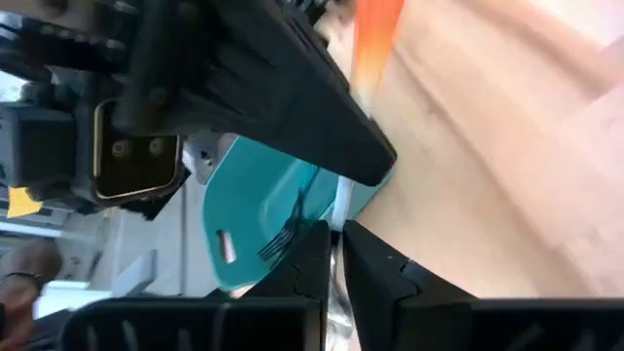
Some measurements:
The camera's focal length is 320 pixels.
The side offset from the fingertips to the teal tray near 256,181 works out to 0.075 m to the left.
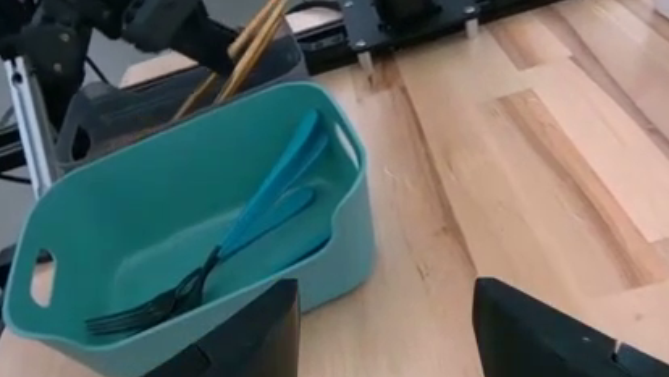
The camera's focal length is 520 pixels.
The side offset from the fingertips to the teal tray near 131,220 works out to 0.164 m to the left.
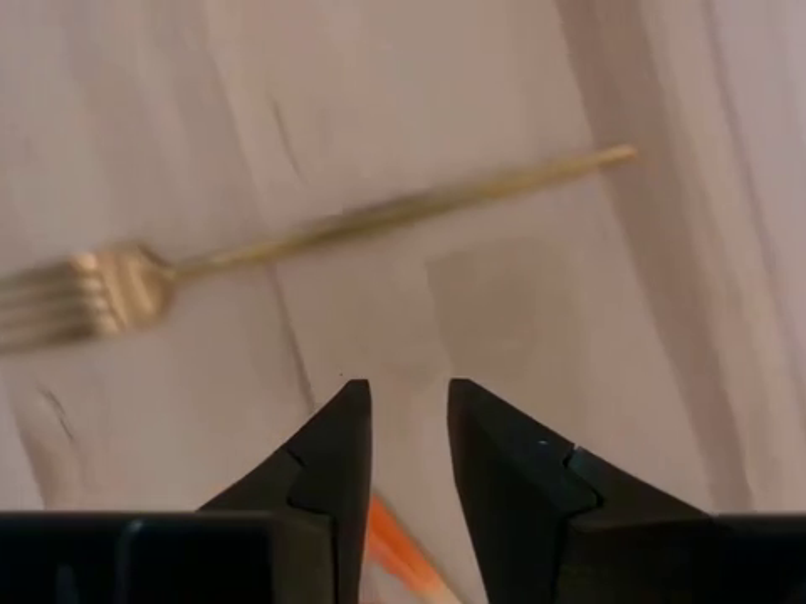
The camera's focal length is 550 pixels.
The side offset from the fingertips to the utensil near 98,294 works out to 0.094 m to the left.
